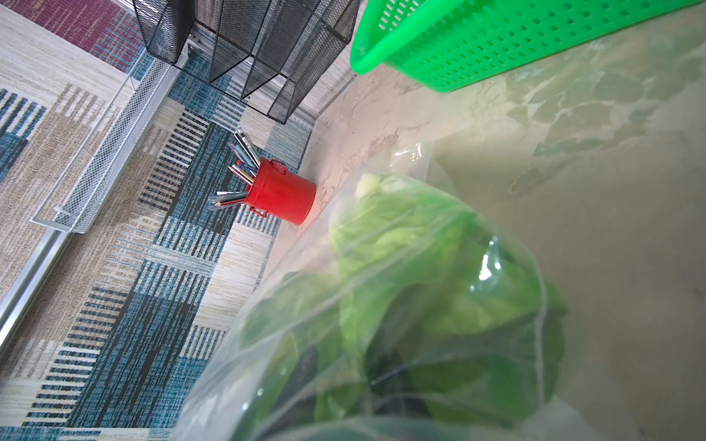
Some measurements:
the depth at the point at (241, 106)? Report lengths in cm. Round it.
Depth: 70 centimeters.
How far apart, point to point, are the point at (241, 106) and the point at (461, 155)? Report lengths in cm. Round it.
Estimated: 68 centimeters.
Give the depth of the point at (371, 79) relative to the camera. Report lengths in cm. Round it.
Depth: 47 centimeters.
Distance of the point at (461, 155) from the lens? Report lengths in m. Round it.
I'd estimate 0.22 meters.
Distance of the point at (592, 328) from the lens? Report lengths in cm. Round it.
Somewhere near 11 centimeters.
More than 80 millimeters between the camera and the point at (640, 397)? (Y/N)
Y
